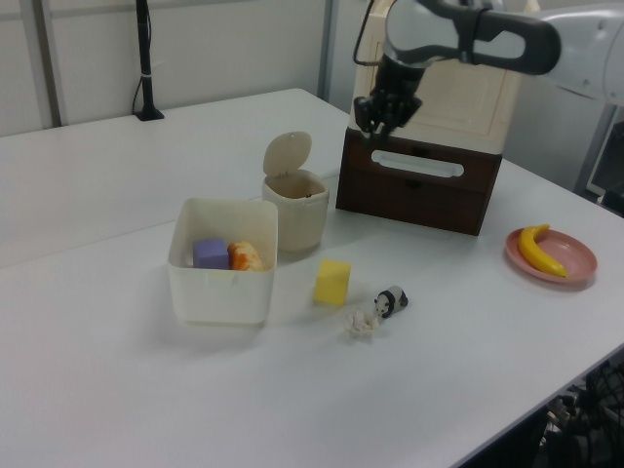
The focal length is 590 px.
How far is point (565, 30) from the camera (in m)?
0.656
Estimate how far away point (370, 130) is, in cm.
104.5
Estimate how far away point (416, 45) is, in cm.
78.2
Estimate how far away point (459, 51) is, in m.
0.739
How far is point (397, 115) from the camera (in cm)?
104.1
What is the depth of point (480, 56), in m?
0.721
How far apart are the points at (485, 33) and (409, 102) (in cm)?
34.7
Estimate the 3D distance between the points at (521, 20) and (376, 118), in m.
0.376
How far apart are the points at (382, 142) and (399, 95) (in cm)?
12.7
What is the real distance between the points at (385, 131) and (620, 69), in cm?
49.1
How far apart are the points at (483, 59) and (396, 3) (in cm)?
15.3
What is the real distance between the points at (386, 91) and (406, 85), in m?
0.033
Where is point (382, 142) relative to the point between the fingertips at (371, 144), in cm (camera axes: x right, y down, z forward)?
1.9, -0.3, -0.4
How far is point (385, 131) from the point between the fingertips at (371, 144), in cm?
3.6
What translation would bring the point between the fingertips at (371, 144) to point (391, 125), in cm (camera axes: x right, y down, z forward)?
3.1, -3.0, -3.4
